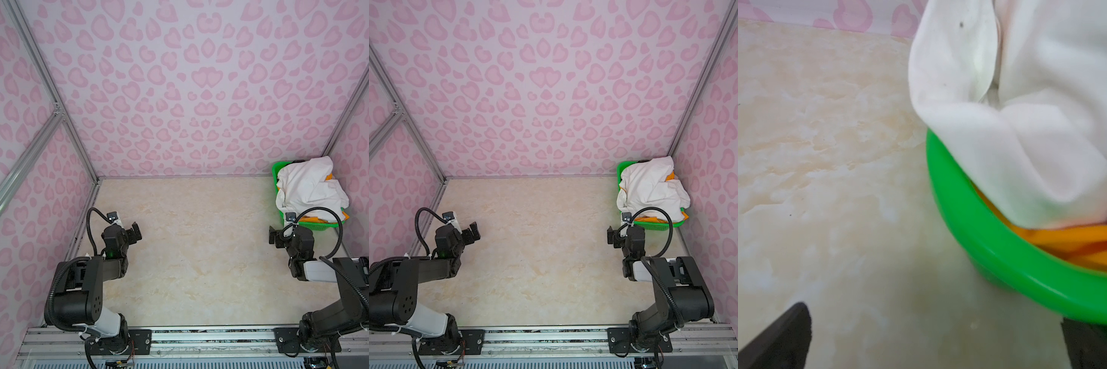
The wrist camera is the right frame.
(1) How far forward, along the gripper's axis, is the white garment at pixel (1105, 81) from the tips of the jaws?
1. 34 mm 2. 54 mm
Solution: 1. 34 mm
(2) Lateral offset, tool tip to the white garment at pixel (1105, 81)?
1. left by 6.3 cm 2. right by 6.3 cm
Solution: 2. right by 6.3 cm
